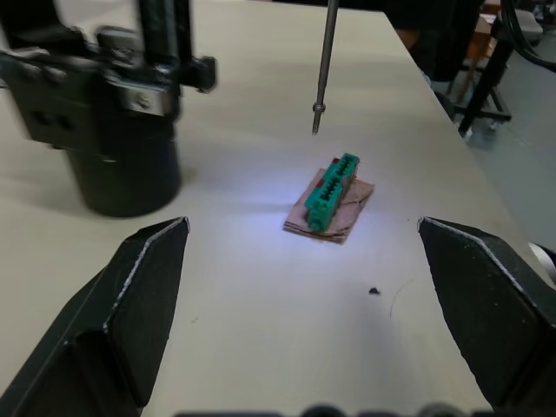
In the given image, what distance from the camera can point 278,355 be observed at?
0.11m

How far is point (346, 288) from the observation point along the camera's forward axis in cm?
13.1

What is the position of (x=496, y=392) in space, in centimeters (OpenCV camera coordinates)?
(4.5, 3.8, 6.8)

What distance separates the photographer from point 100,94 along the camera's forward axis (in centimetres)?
11.2

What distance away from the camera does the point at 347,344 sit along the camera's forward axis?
11.3 cm

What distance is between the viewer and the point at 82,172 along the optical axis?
137 mm

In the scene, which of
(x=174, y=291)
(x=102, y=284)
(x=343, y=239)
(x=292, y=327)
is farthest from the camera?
(x=343, y=239)

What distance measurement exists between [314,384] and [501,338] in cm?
5.6

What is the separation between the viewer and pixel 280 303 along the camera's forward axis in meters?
0.12

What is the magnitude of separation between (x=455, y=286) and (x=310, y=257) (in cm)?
6.7

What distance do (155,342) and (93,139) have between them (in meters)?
0.08

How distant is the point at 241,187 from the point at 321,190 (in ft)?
0.14

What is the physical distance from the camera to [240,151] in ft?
0.67

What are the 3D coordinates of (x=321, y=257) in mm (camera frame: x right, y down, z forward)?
(19, 21, 144)

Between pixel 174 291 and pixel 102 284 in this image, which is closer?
pixel 102 284

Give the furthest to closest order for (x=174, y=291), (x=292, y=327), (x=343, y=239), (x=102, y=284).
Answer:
(x=343, y=239), (x=292, y=327), (x=174, y=291), (x=102, y=284)

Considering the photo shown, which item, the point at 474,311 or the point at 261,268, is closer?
the point at 474,311

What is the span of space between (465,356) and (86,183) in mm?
147

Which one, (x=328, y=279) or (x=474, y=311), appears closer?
(x=474, y=311)

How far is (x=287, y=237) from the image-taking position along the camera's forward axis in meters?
0.15

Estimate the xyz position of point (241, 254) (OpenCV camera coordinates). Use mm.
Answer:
(-15, 19, 142)

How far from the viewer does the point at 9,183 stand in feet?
0.54

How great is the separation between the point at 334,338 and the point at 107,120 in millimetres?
109
